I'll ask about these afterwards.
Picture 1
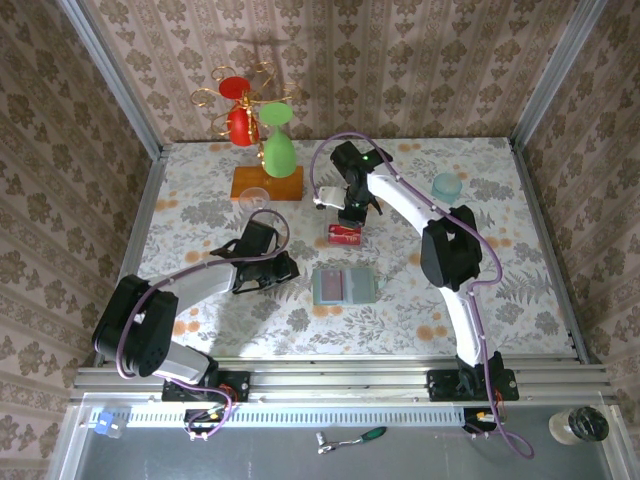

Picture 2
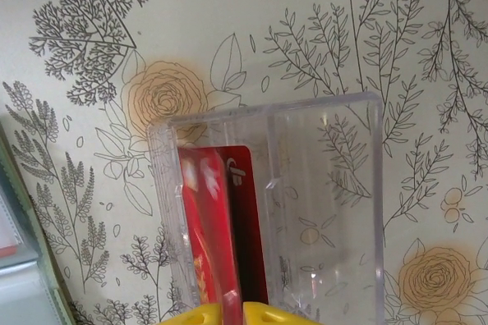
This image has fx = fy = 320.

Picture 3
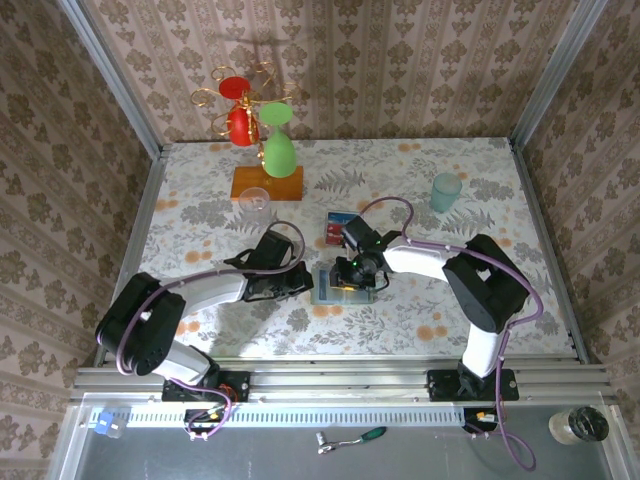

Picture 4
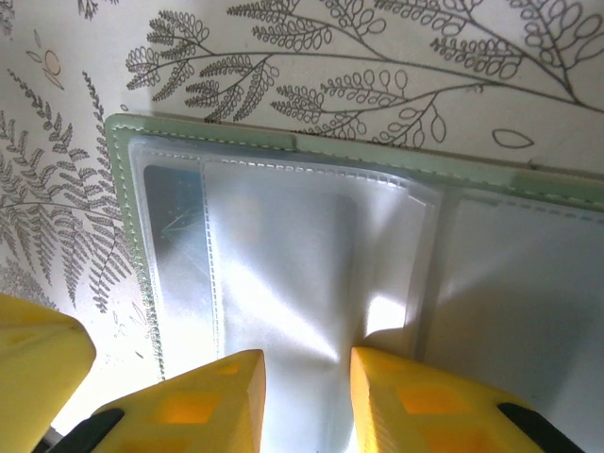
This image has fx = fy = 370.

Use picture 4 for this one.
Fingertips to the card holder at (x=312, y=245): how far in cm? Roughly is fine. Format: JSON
{"answer_cm": 3}
